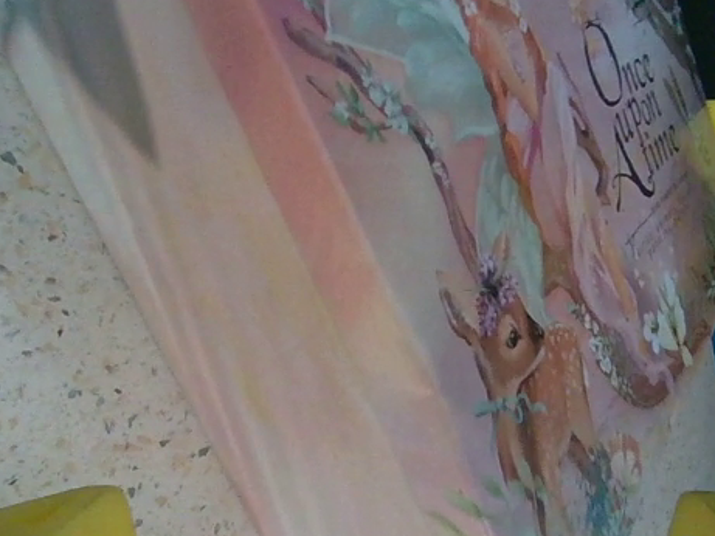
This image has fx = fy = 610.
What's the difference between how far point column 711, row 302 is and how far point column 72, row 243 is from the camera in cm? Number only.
7.1
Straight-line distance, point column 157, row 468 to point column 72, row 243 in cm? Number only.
6.0
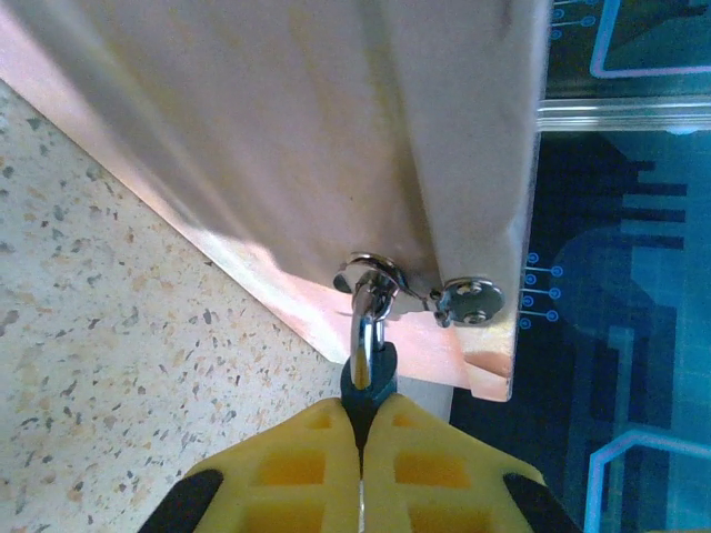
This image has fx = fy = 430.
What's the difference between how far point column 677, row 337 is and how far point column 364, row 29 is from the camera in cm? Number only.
57.5
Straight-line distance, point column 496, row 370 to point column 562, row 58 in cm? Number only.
65.3
